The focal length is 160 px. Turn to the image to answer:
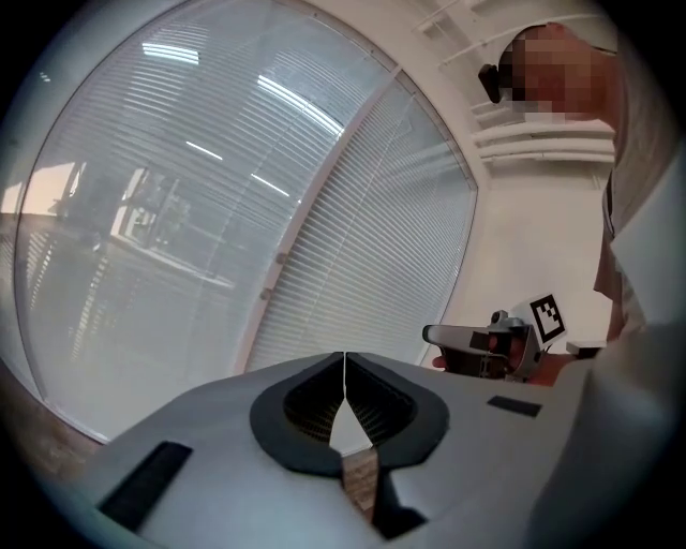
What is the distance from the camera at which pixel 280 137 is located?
376mm

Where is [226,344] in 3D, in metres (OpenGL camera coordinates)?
(-0.345, -0.212, -0.396)

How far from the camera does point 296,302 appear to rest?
0.505 meters

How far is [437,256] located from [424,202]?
0.328 m

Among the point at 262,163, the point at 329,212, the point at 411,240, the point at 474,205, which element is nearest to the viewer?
the point at 262,163

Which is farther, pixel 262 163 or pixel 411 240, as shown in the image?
pixel 411 240

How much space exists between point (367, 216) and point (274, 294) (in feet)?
1.389

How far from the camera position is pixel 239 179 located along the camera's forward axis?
13.87 inches

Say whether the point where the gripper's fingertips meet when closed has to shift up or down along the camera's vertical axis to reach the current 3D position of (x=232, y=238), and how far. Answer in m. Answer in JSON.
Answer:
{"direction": "up", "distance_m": 0.144}

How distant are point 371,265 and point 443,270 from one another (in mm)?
596

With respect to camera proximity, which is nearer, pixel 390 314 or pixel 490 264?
pixel 390 314

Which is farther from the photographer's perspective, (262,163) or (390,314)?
(390,314)

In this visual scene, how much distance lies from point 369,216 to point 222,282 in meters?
0.531

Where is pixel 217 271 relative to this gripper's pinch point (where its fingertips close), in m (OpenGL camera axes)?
(-0.339, 0.057, -0.253)

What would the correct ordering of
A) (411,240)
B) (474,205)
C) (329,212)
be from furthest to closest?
(474,205) → (411,240) → (329,212)

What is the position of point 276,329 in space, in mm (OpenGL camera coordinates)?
(-216, -182, -481)

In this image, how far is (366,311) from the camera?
2.170ft

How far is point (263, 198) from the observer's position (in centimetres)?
39.2

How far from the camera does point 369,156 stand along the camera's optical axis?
1.778 ft

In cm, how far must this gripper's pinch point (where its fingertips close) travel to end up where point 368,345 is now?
66.7

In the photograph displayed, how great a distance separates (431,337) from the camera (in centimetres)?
17.4

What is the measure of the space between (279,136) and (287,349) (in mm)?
677

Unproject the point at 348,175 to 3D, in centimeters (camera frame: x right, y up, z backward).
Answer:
(1.9, 34.4, -51.8)

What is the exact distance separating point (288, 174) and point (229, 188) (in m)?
0.167

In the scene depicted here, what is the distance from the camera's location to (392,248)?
677mm

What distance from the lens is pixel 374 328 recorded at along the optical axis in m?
0.705

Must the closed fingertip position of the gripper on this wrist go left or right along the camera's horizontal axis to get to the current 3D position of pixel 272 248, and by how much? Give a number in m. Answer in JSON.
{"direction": "left", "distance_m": 0.205}
